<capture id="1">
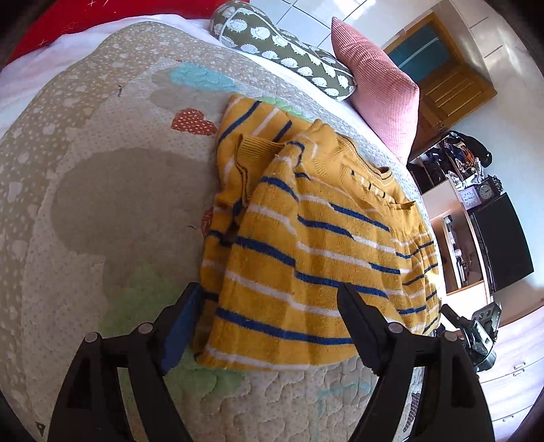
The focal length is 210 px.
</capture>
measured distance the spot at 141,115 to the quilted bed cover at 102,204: 9.3 cm.
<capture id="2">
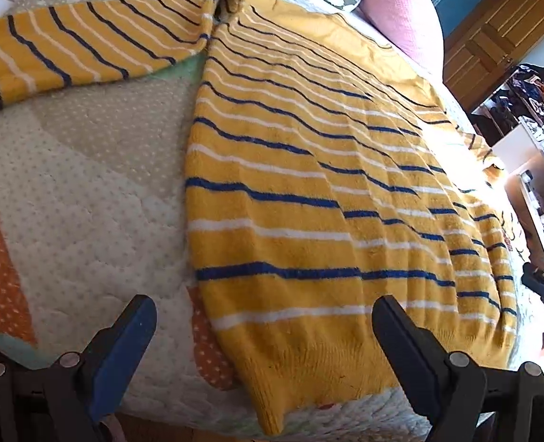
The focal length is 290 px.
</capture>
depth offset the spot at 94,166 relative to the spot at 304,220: -3.1 cm.
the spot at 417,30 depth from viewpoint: 54.2 cm.
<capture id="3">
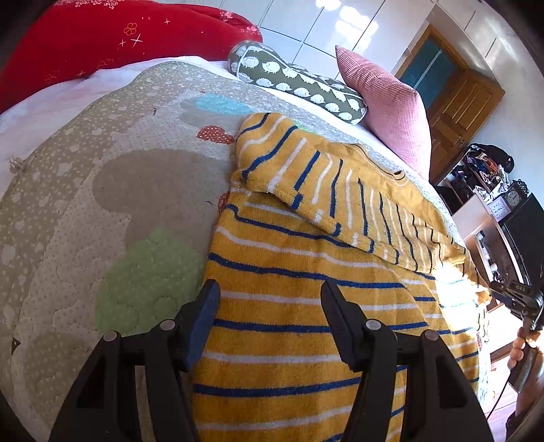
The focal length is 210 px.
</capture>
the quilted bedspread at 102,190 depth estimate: 12.3 cm.
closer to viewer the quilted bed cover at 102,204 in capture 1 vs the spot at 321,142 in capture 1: The quilted bed cover at 102,204 in capture 1.
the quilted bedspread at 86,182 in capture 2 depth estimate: 11.5 cm.
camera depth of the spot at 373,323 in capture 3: 7.2 cm.
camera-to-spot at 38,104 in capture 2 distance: 11.3 cm.
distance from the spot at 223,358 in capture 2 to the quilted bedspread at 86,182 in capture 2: 10.3 cm.
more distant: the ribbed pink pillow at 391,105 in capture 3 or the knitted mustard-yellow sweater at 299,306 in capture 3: The ribbed pink pillow.
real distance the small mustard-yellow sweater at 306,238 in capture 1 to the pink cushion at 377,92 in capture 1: 46.6 cm.
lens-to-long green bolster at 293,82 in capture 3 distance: 41.7 cm.
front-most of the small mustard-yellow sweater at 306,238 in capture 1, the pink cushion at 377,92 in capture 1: The small mustard-yellow sweater.
